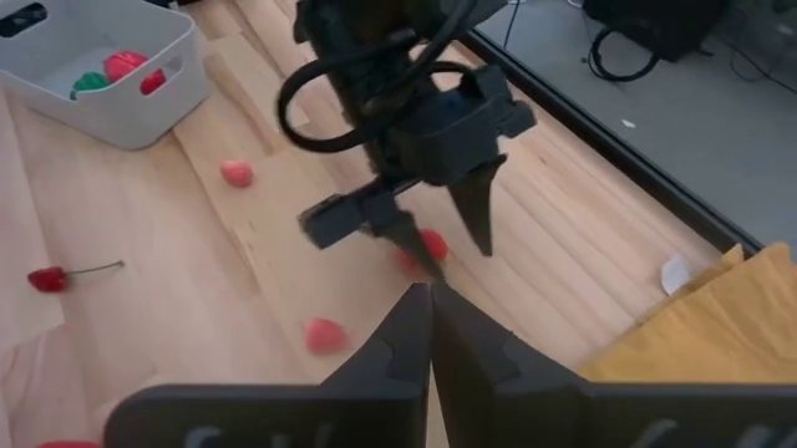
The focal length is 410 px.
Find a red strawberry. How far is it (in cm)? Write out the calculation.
Location: (328, 340)
Edges: (306, 336), (346, 336)
Size in pixels = 346 - 306 = 40 px
Real size ~ 3.1 cm
Distance from the camera = focal length * real size / size in pixels = 410 * 3.1 / 40 = 31.8 cm
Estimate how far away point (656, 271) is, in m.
0.379
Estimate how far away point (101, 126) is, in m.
0.391
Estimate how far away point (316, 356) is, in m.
0.316
